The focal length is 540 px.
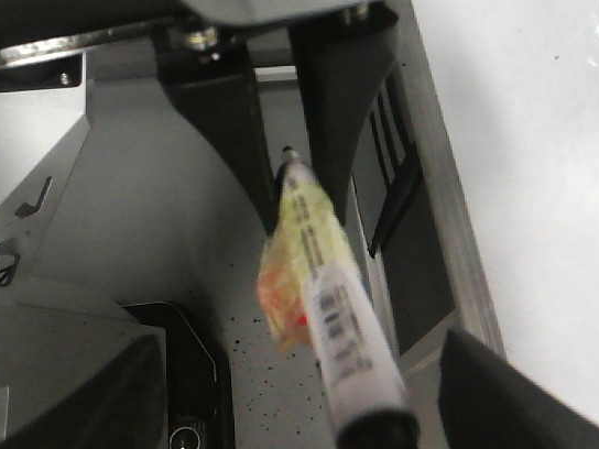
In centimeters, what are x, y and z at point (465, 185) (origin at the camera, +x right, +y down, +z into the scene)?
(9.3, -2.2, 30.2)

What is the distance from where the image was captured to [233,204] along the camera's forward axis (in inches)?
48.17

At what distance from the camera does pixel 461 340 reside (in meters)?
0.107

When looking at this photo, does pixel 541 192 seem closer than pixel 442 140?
Yes

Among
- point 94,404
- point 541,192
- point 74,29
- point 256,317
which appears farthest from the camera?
point 256,317

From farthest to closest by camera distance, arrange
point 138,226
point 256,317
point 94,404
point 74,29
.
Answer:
point 138,226, point 256,317, point 74,29, point 94,404

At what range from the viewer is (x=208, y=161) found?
1266mm

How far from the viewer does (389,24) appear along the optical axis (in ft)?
0.433

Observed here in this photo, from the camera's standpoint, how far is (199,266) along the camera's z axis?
116.5cm

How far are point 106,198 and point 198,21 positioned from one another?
3.852ft

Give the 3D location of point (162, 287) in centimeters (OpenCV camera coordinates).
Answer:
(-29.0, 13.4, 114.7)

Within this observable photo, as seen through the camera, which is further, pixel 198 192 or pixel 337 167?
pixel 198 192

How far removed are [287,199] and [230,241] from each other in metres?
1.037

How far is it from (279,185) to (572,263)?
6.26 inches

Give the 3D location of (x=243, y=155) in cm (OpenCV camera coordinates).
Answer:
(-1.6, -1.9, 15.2)

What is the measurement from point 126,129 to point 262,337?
599mm

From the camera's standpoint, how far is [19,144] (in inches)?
17.83

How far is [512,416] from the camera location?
0.081m

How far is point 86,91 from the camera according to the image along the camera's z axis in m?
0.458

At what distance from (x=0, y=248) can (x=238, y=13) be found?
0.501 meters

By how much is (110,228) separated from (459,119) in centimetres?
102.7

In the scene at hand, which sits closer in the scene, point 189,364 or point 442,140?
point 442,140

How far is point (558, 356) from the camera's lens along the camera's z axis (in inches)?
9.74
